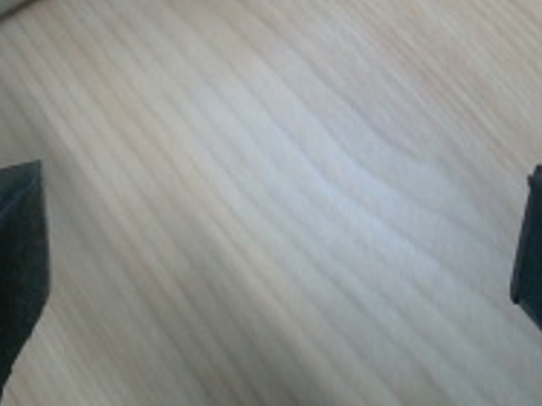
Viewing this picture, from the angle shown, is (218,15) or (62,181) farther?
(218,15)

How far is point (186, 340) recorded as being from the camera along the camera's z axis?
143 mm

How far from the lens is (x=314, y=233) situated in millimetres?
154

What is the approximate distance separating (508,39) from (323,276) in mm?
87

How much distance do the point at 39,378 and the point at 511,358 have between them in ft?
0.339

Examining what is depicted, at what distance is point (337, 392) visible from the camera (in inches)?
5.39

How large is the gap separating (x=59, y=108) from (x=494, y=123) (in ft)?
0.388

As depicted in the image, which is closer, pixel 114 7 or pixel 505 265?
pixel 505 265

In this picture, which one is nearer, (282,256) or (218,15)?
(282,256)

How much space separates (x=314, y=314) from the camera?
0.145 metres

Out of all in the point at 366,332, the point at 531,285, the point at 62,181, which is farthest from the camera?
the point at 62,181

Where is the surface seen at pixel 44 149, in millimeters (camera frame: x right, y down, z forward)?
(-63, -15, 169)

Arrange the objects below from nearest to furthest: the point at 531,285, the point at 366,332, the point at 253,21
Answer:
the point at 531,285, the point at 366,332, the point at 253,21

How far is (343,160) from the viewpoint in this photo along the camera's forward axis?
16.3 cm

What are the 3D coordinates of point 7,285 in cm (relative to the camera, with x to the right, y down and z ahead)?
(-3.3, 1.0, 7.7)

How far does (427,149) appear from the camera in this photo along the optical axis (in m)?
0.163

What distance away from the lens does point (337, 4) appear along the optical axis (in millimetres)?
187

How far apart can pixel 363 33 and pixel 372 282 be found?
0.075 m

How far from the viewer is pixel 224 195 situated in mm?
160

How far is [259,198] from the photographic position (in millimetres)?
159

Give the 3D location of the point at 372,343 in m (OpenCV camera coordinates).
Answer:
(0.022, 0.031, 0.141)

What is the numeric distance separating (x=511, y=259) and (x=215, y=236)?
69 mm
